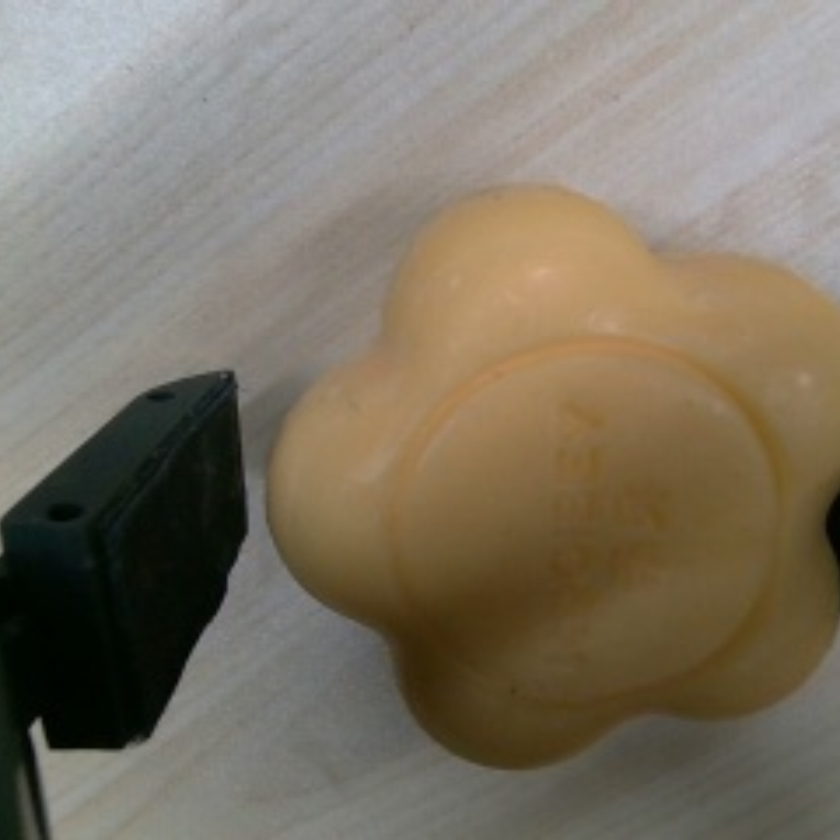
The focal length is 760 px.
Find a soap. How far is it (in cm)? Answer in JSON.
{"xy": [558, 474], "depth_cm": 6.8}
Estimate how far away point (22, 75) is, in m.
0.096
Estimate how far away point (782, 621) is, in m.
0.074
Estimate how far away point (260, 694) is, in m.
0.121
